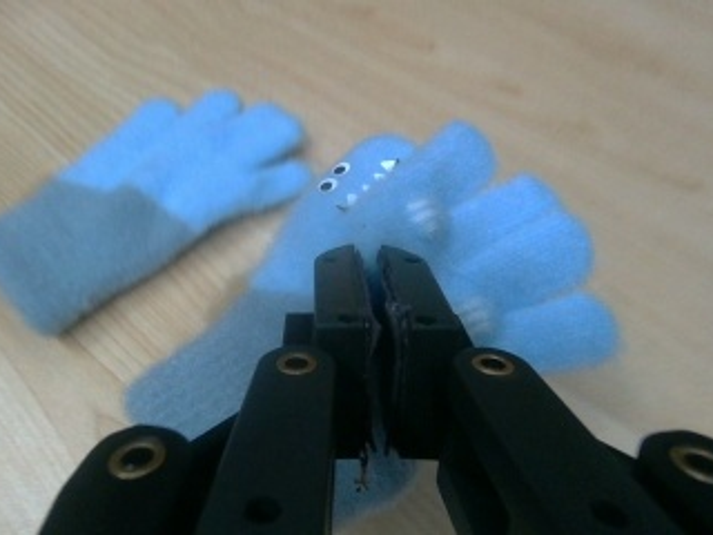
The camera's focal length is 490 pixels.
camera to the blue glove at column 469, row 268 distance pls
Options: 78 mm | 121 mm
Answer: 121 mm
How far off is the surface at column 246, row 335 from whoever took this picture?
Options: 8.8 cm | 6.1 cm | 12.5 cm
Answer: 12.5 cm
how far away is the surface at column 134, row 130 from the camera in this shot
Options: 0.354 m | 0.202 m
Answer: 0.202 m
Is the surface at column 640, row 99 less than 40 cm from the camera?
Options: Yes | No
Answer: Yes
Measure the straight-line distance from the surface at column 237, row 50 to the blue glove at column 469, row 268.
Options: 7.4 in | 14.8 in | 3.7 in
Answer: 7.4 in
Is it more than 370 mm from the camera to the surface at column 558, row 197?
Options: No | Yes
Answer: No
